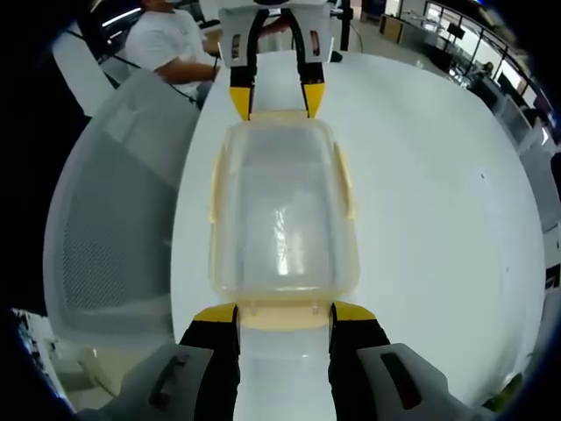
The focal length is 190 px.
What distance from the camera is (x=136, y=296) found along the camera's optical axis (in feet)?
0.557

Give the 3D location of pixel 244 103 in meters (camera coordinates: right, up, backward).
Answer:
(-0.041, 0.115, -0.162)

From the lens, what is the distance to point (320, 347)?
167 millimetres

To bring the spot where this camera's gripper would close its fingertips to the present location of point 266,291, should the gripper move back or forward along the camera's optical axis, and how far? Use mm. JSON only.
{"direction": "forward", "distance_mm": 29}

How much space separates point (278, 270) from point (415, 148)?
11.64 inches

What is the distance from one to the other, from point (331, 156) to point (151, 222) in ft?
0.888

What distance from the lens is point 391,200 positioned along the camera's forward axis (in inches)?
8.55

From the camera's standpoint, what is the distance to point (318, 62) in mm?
125

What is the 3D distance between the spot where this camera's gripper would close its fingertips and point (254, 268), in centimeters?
5.4

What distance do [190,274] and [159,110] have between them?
287 mm

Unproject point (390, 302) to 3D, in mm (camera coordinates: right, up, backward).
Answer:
(126, -101, -176)

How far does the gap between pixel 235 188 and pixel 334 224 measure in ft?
0.364

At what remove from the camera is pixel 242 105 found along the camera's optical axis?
0.538 ft

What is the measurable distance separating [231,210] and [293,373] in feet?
0.655

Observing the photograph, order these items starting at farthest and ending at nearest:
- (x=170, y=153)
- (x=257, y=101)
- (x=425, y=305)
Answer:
(x=257, y=101)
(x=170, y=153)
(x=425, y=305)

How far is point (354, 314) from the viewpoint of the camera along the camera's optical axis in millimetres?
87

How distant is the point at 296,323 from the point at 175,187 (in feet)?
0.937

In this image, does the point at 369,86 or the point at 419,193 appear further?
the point at 369,86

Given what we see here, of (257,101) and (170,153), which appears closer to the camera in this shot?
(170,153)

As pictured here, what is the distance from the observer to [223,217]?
0.186 metres

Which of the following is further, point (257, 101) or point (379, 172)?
point (257, 101)

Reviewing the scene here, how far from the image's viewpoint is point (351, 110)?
27.9 cm

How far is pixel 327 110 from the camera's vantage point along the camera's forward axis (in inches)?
11.11

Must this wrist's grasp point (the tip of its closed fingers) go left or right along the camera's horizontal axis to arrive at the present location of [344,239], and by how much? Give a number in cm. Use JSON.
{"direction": "right", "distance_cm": 4.9}

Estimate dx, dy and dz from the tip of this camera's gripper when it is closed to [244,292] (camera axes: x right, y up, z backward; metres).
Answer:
(-0.048, -0.014, -0.030)

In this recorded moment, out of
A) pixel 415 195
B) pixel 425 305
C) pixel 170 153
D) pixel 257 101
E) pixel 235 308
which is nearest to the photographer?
pixel 235 308

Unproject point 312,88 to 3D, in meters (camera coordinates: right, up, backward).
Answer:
(0.028, 0.124, -0.148)
